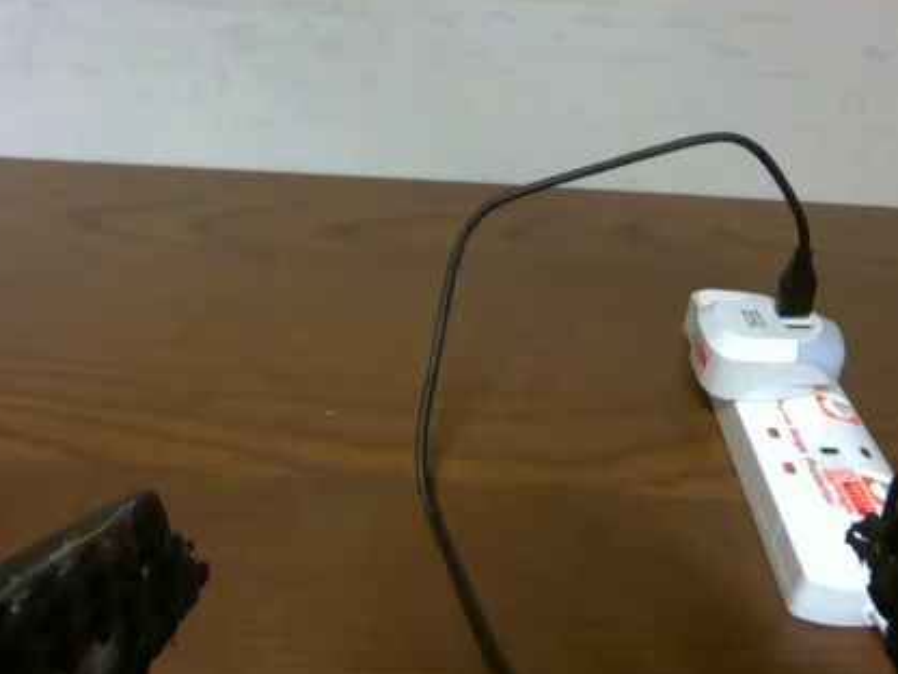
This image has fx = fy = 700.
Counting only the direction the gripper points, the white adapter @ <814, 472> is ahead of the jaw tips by 169 millimeters.
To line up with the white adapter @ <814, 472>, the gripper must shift right.
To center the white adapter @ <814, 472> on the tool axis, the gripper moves 130 millimeters to the right and 123 millimeters down.
